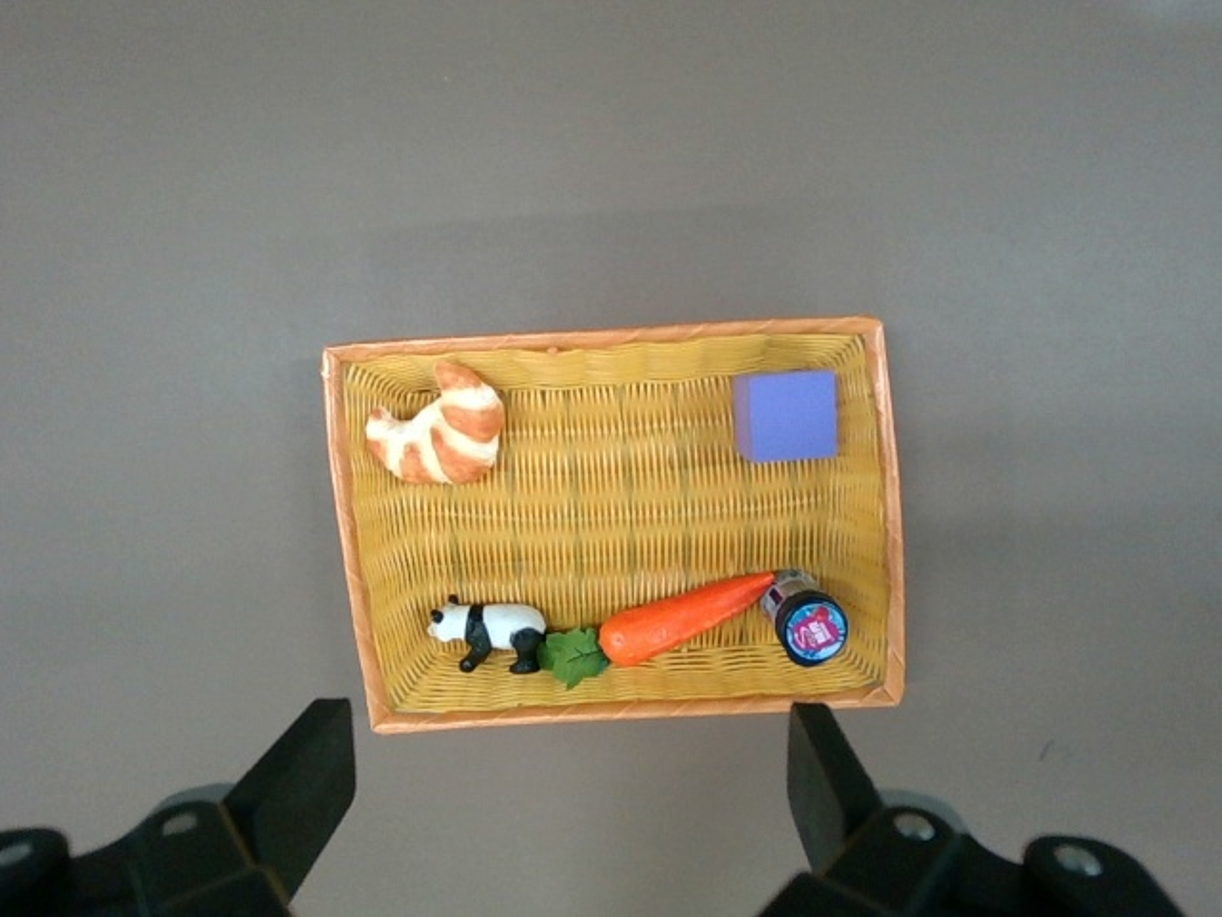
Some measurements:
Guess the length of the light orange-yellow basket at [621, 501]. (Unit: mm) 398 mm
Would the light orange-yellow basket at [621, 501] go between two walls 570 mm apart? yep
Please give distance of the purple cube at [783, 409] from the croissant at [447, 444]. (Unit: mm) 241 mm
